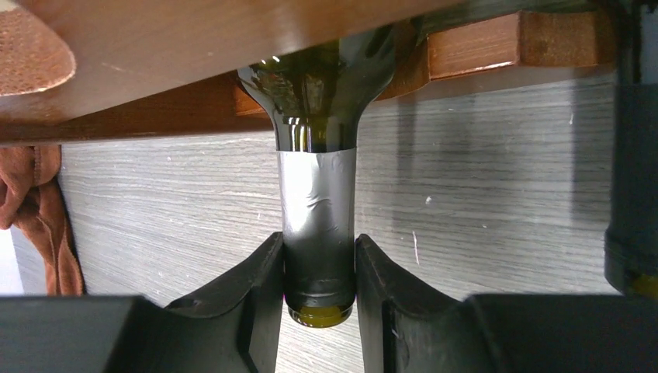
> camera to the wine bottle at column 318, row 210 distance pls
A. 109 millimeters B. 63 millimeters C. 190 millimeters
A.
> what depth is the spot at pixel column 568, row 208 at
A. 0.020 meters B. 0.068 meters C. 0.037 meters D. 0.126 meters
D.
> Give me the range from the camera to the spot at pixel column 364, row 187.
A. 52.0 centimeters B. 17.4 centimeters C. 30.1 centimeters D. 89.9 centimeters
B.
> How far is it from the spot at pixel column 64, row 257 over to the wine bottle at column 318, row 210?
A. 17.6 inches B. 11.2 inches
A.
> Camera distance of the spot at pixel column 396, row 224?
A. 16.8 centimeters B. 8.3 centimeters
A.
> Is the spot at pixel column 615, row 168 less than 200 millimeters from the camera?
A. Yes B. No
A.
